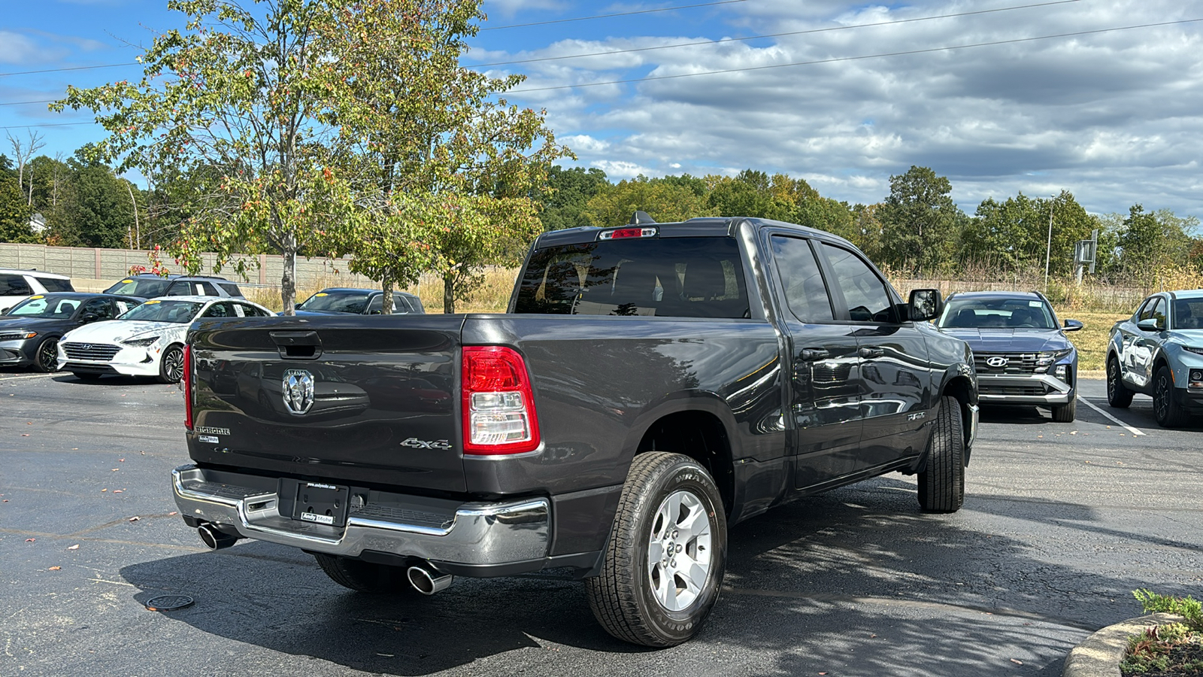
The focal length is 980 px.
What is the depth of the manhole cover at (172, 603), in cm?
494.5
